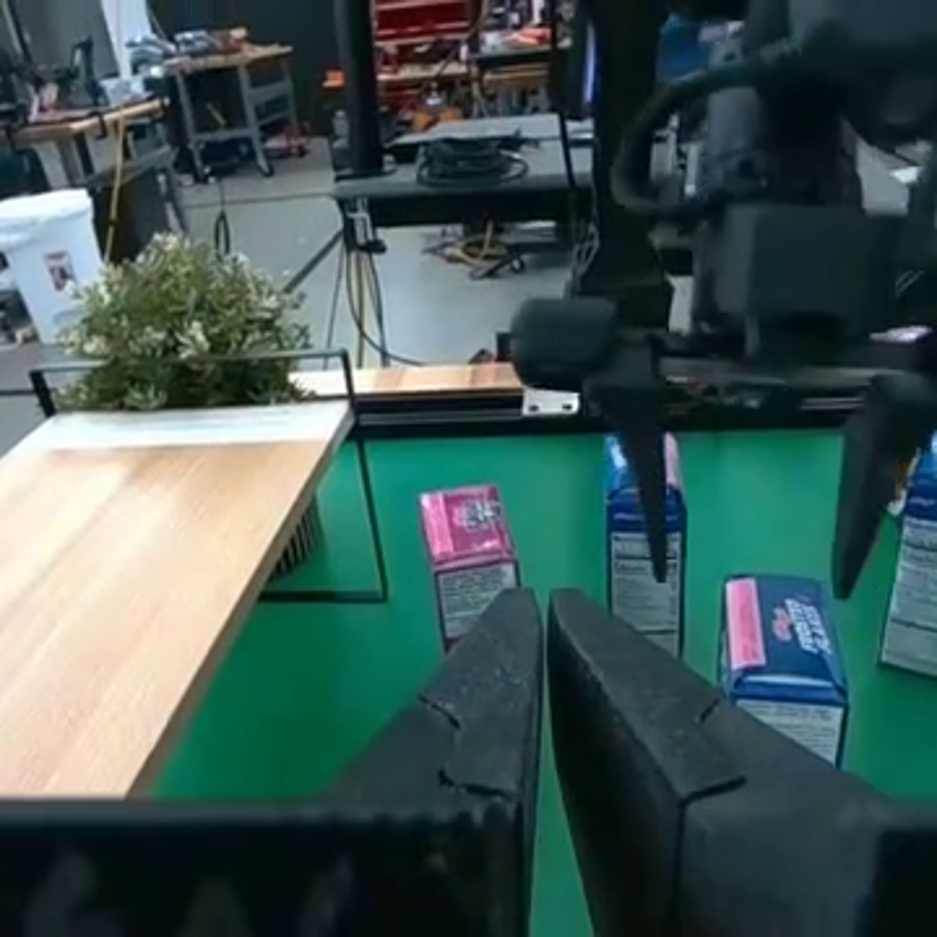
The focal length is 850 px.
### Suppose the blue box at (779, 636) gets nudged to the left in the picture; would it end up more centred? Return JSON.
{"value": "yes"}

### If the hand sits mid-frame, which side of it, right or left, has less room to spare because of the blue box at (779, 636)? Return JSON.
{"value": "right"}

